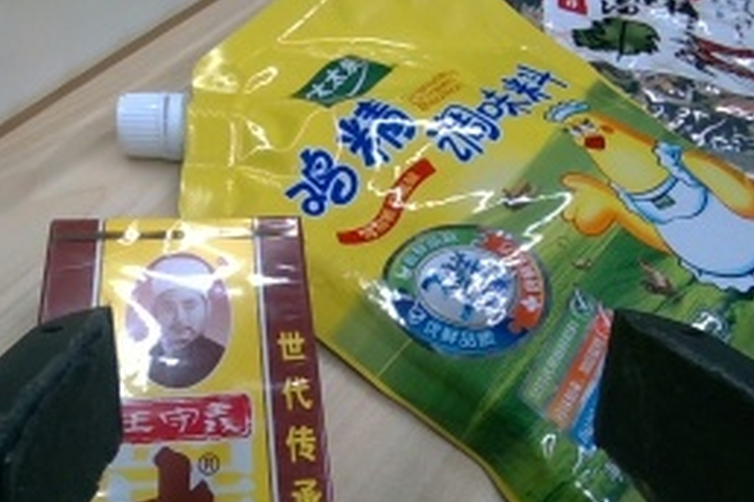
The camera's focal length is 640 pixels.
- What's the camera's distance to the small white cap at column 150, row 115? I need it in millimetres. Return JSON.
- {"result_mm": 195}
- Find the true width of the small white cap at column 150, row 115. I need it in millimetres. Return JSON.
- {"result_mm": 21}
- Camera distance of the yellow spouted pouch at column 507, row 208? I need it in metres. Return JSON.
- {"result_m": 0.178}
